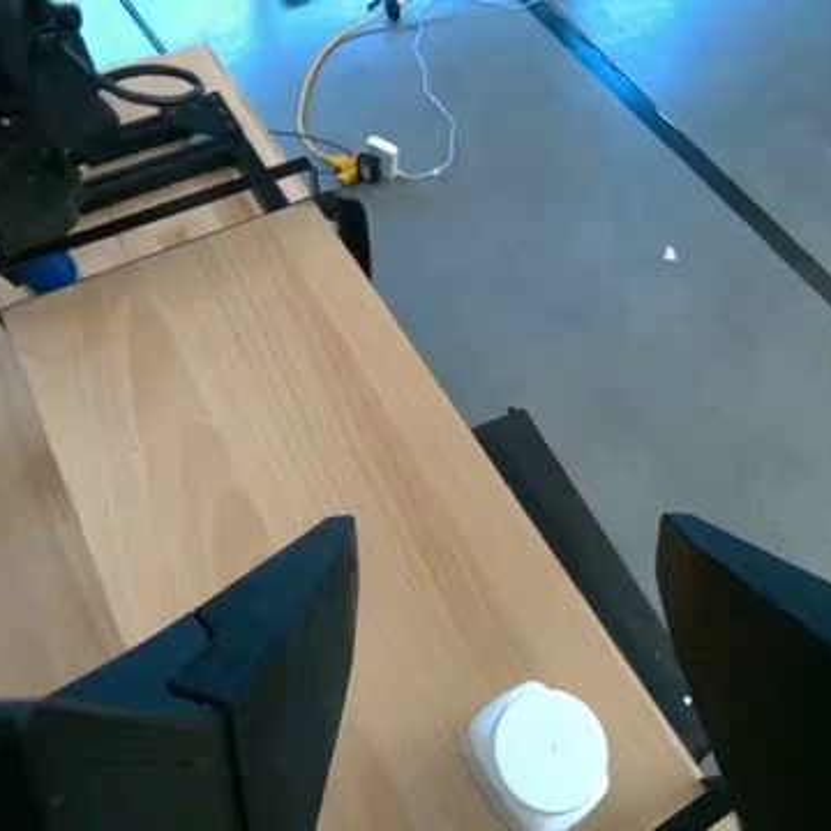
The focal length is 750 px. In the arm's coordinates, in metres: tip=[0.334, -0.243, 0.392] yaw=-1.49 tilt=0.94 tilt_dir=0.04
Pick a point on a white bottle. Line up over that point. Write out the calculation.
White bottle: pixel (538, 751)
Going straight down, the gripper lands at: (443, 776)
Offset right in the picture ≈ 0.028 m
Offset up in the picture ≈ -0.002 m
Picture right, in the arm's axes = (cos(yaw), sin(yaw)) = (cos(-1.49), sin(-1.49)) = (0.081, -0.997)
Picture up, in the arm's axes = (-sin(yaw), cos(yaw)) = (0.997, 0.081)
Move = offset right × picture right + offset up × picture up = 0.028 × (0.081, -0.997) + (-0.002) × (0.997, 0.081) = (0.000, -0.028) m
New position = tip + move = (0.334, -0.243) + (0.000, -0.028) = (0.334, -0.271) m
Length of the move = √(0.000² + (-0.028)²) = 0.028 m
Already lined up (within 0.02 m)? 0.028 ≥ 0.02, so no
